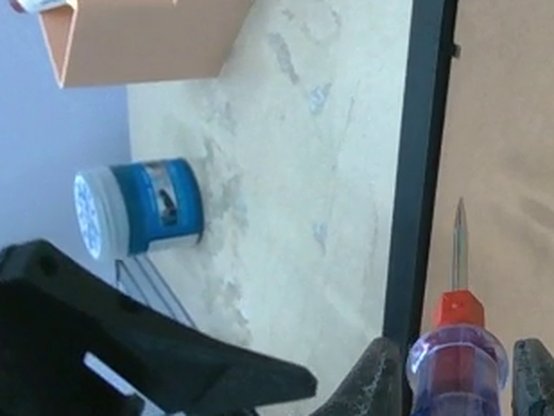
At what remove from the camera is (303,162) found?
417mm

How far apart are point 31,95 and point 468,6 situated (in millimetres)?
528

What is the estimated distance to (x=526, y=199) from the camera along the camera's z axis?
23.4cm

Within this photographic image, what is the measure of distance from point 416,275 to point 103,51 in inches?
9.20

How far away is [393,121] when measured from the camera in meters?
0.33

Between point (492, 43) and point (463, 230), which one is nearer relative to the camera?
point (492, 43)

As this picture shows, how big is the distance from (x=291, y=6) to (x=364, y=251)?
12.7cm

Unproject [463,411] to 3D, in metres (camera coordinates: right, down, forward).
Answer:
(0.030, 0.033, 0.122)

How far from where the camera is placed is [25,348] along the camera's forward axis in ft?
1.02

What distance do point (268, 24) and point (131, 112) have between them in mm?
297

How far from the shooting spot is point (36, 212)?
0.76m

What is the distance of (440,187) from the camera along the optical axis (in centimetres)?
27.5

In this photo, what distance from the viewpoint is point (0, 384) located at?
0.30 metres

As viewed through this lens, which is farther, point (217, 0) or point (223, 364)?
point (217, 0)

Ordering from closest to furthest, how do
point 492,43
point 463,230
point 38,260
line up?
point 492,43
point 463,230
point 38,260

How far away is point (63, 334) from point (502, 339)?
0.556 feet

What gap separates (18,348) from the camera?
30.8 centimetres

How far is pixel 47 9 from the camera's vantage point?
487 millimetres

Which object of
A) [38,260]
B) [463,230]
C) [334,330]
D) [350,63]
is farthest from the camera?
[334,330]

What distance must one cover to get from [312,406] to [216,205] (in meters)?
0.16

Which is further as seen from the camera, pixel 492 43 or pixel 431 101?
pixel 431 101

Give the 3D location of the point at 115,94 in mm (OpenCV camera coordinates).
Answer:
(-133, -97, 736)

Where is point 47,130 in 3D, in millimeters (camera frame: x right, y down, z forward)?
(-186, -64, 727)
